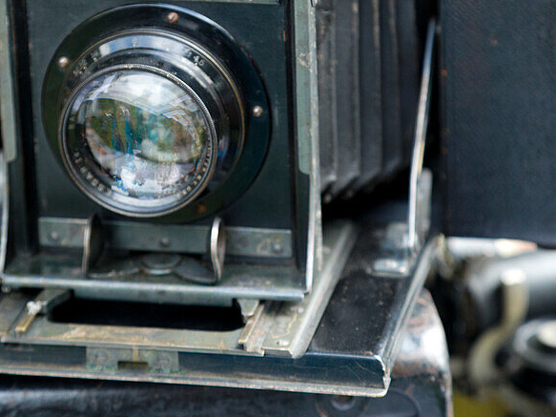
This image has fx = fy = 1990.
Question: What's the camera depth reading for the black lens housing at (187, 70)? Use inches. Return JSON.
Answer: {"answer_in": 25.7}

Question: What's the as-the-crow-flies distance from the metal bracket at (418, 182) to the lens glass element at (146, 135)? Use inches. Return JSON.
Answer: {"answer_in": 4.8}

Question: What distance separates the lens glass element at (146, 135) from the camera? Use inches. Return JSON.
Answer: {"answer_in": 26.0}

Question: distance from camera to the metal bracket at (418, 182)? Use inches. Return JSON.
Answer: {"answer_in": 28.7}

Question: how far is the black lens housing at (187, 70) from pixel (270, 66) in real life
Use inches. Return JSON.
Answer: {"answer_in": 1.3}

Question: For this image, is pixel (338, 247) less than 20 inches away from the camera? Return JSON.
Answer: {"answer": false}

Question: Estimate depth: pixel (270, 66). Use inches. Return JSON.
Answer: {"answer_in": 26.4}

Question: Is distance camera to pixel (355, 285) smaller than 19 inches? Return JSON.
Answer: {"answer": false}

